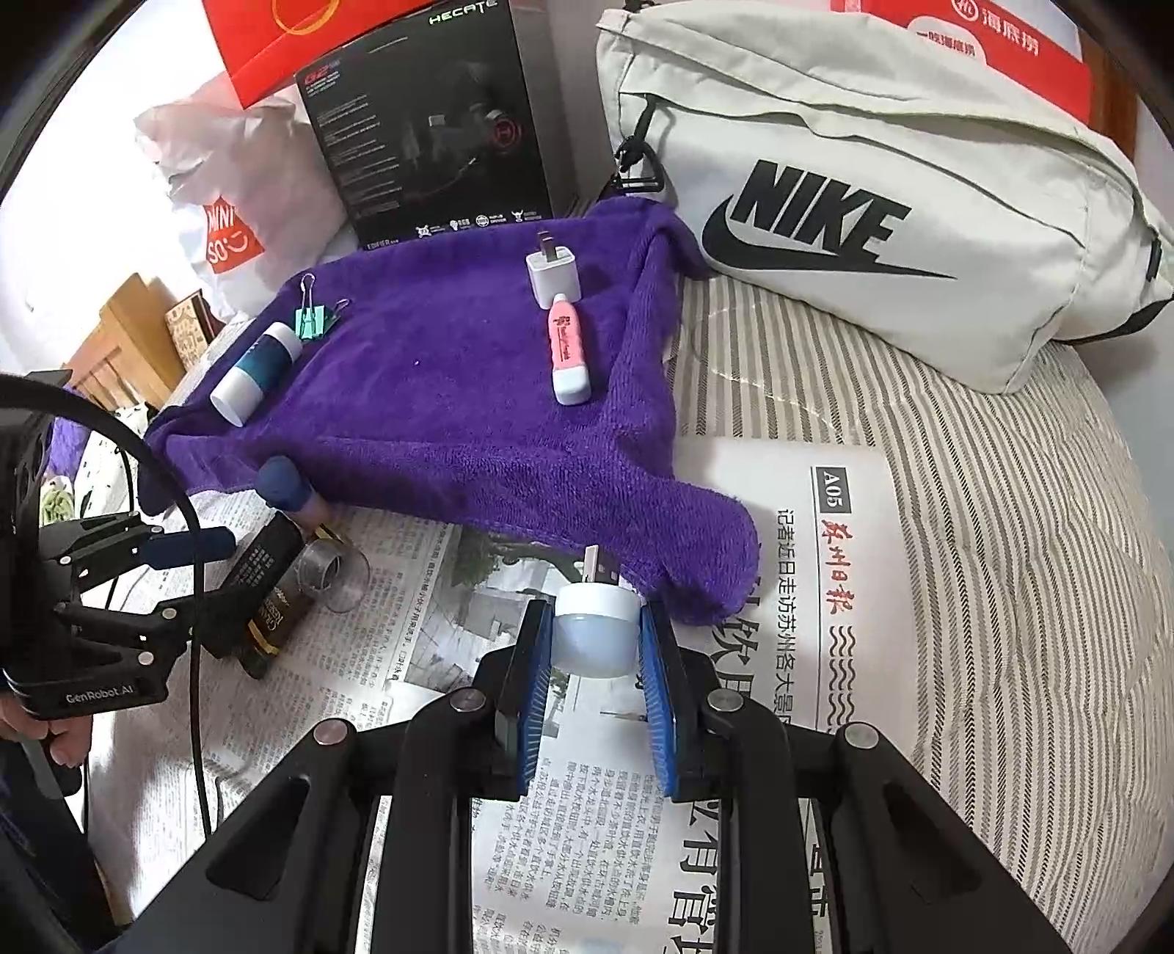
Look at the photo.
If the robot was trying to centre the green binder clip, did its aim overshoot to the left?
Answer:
no
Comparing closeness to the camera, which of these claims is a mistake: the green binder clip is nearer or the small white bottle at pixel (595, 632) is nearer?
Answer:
the green binder clip is nearer
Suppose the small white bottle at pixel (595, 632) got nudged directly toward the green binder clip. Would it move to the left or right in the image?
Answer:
left
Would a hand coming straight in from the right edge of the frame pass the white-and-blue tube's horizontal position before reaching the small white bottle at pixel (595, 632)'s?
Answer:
no
